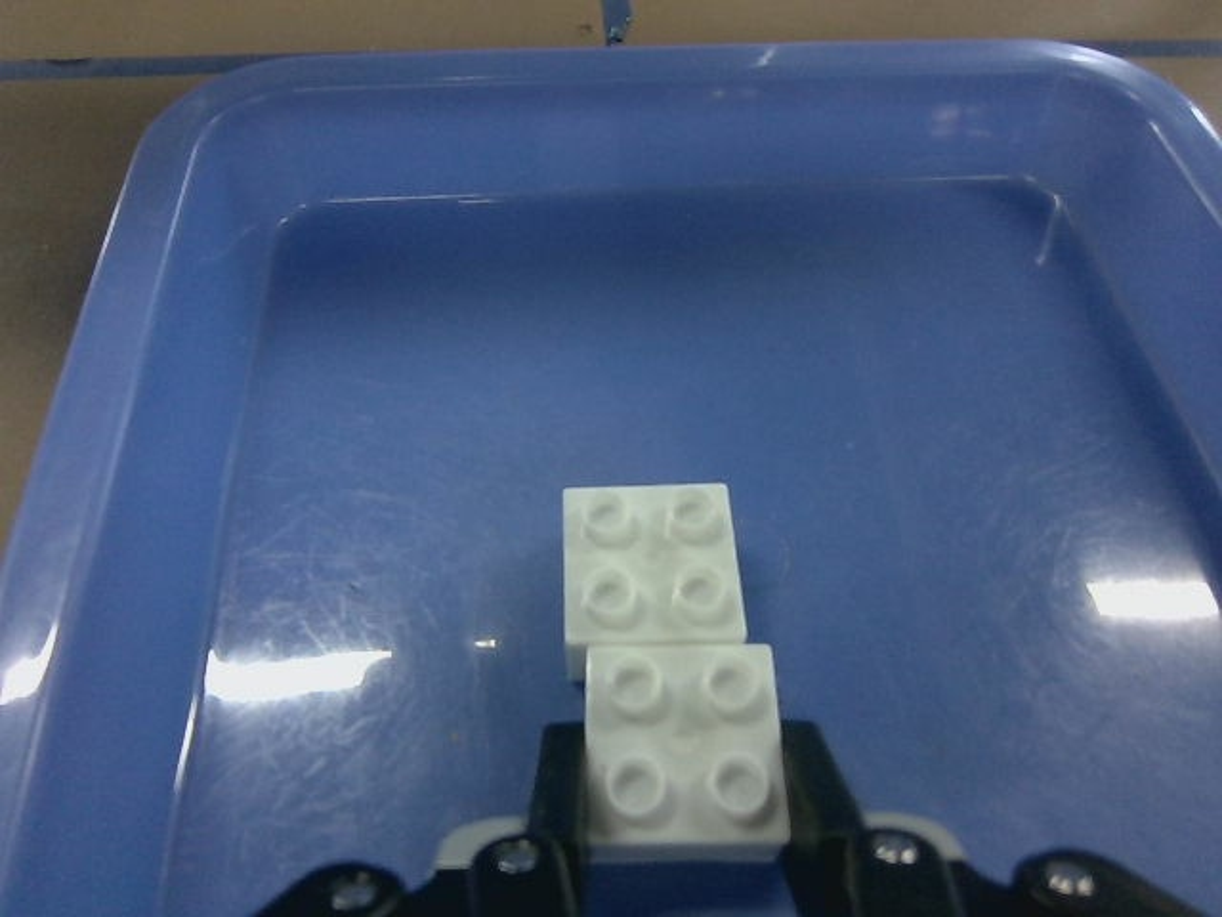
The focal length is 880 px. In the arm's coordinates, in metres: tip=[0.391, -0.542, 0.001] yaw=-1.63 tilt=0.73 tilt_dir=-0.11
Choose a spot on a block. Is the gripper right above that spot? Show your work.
Block: pixel (684, 774)
Going straight down, the gripper lands at: (682, 784)
Gap right in the picture: about -0.002 m
Gap up in the picture: about -0.005 m
Picture right, in the arm's axes = (cos(yaw), sin(yaw)) = (cos(-1.63), sin(-1.63)) = (-0.059, -0.998)
Picture up, in the arm's axes = (-sin(yaw), cos(yaw)) = (0.998, -0.059)
Move = gap right * picture right + gap up * picture up = -0.002 * (-0.059, -0.998) + (-0.005) * (0.998, -0.059) = (-0.005, 0.002) m
Target = tip + move = (0.391, -0.542) + (-0.005, 0.002) = (0.386, -0.540) m
Length of the move = sqrt((-0.005)^2 + 0.002^2) = 0.005 m
Lined up (within 0.02 m)? 0.005 < 0.02, so yes
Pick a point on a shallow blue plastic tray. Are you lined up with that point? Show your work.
Shallow blue plastic tray: pixel (888, 287)
Going straight down, the gripper lands at: (682, 784)
Gap right in the picture: about 0.060 m
Gap up in the picture: about 0.124 m
Picture right, in the arm's axes = (cos(yaw), sin(yaw)) = (cos(-1.63), sin(-1.63)) = (-0.059, -0.998)
Picture up, in the arm's axes = (-sin(yaw), cos(yaw)) = (0.998, -0.059)
Move = gap right * picture right + gap up * picture up = 0.060 * (-0.059, -0.998) + 0.124 * (0.998, -0.059) = (0.120, -0.067) m
Target = tip + move = (0.391, -0.542) + (0.120, -0.067) = (0.511, -0.609) m
Length of the move = sqrt(0.120^2 + (-0.067)^2) = 0.137 m
Lined up (within 0.02 m)? 0.137 >= 0.02, so no
